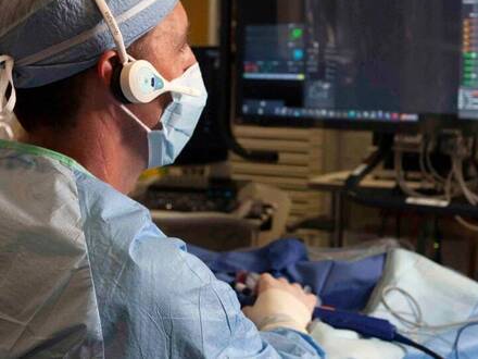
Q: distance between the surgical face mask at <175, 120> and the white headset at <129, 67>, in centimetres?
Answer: approx. 14 cm
